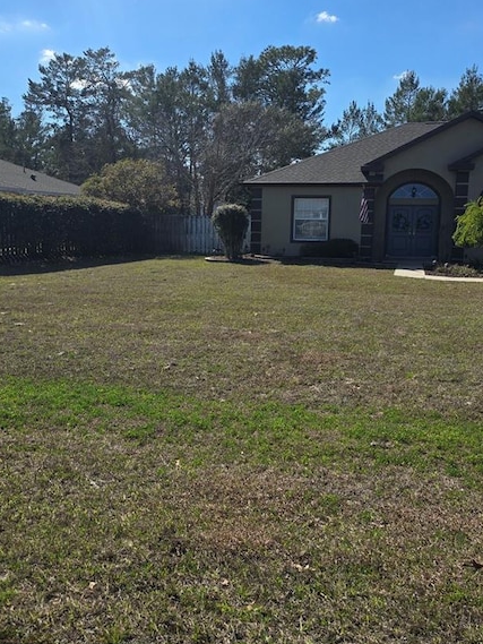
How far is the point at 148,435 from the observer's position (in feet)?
14.2

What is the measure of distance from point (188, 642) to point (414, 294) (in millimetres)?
10229

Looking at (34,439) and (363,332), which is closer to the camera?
(34,439)

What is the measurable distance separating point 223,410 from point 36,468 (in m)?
1.61

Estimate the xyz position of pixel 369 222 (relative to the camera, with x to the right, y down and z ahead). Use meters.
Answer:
(4.55, -3.56, 19.92)

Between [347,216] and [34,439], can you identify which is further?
[347,216]

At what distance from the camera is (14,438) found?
4247 millimetres

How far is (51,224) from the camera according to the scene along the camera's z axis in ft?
59.4

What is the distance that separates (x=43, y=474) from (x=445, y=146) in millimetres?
18597

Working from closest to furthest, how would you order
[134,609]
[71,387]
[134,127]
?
[134,609]
[71,387]
[134,127]

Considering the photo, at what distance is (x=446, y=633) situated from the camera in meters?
2.35

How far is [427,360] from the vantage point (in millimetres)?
6395

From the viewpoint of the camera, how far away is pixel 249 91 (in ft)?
133

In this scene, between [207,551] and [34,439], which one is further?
[34,439]

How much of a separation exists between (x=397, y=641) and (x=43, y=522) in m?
1.90

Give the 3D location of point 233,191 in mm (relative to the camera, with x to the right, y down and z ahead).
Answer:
(-448, -7547, 32403)

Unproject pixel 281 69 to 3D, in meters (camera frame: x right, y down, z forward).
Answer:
(2.92, -18.60, 40.85)

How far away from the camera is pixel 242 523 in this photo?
10.3ft

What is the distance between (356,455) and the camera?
4003 millimetres

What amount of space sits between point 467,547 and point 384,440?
1.34 m

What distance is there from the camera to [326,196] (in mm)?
21019

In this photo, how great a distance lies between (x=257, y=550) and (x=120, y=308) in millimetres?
7032

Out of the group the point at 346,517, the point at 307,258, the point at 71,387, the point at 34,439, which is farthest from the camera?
the point at 307,258
